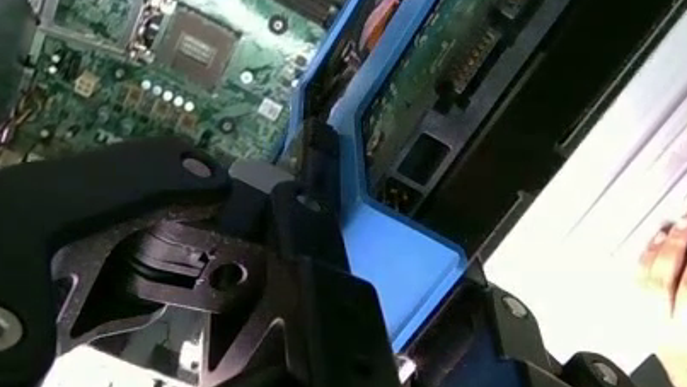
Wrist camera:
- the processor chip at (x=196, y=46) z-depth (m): 0.415
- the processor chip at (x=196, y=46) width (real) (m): 0.042
